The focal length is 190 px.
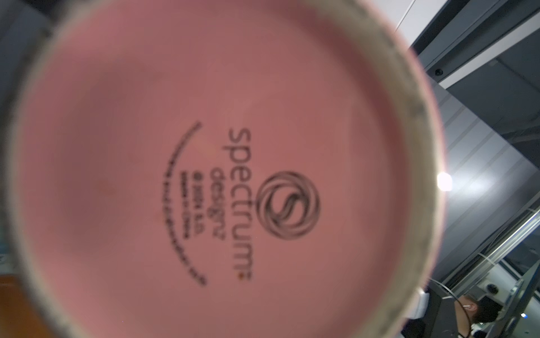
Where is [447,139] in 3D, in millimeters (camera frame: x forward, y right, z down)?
(622, 581, -92)

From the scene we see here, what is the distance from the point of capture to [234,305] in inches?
2.37

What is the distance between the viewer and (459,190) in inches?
24.16

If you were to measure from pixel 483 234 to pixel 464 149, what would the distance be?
259 mm

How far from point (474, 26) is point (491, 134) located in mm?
2130

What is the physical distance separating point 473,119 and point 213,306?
89.6cm

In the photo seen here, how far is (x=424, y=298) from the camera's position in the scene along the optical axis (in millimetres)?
292

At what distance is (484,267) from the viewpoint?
57.1cm

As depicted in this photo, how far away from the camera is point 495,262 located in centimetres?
56.7

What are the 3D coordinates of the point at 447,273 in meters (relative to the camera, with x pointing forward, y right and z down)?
(0.614, 0.575, 0.316)

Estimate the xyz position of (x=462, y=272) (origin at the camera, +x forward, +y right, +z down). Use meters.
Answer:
(0.594, 0.604, 0.303)

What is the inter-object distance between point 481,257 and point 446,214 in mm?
143

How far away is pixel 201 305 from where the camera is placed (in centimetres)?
6.0

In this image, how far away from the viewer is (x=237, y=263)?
0.06 m

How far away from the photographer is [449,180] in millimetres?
618

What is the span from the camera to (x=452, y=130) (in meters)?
0.62

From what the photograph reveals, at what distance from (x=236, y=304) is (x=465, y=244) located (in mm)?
862
